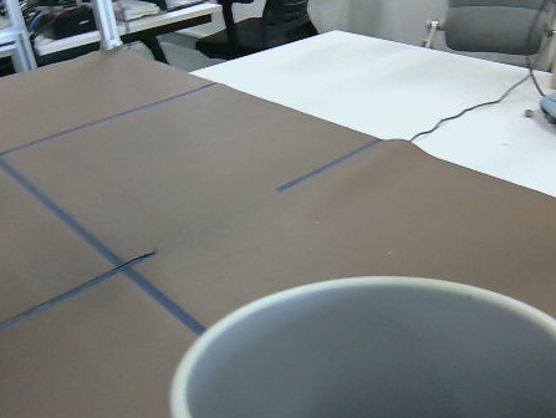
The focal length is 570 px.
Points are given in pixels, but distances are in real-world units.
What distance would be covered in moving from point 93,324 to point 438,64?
44.12 inches

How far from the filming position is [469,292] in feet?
0.421

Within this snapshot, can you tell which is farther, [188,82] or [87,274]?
[188,82]

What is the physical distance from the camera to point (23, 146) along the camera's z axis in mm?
909

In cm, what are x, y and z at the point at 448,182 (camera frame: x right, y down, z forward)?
(20.8, -3.3, 69.0)

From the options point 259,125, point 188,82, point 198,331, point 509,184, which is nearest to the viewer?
point 198,331

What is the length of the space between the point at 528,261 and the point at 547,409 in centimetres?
46.0

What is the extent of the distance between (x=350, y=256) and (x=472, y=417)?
444mm

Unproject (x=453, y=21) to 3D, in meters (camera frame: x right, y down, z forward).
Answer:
(0.723, -0.772, 2.342)

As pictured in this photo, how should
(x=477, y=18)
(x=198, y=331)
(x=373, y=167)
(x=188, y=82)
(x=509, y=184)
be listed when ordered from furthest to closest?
1. (x=477, y=18)
2. (x=188, y=82)
3. (x=373, y=167)
4. (x=509, y=184)
5. (x=198, y=331)

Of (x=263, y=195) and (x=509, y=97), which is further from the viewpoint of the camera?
(x=509, y=97)

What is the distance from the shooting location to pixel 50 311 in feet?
1.806

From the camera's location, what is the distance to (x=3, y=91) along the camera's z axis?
115.6cm

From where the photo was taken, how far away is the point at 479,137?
1013 mm

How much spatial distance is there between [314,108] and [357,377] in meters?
1.087

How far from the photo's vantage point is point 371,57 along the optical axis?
1476 mm

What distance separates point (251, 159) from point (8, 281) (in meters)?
0.337

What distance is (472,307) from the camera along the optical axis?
12.8cm

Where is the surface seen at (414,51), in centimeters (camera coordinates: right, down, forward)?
(35.8, -41.2, 149.2)

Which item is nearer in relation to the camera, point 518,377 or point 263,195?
point 518,377

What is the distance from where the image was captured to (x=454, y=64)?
1376 millimetres

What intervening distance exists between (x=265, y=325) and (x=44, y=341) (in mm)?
444

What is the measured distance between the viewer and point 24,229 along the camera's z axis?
690mm
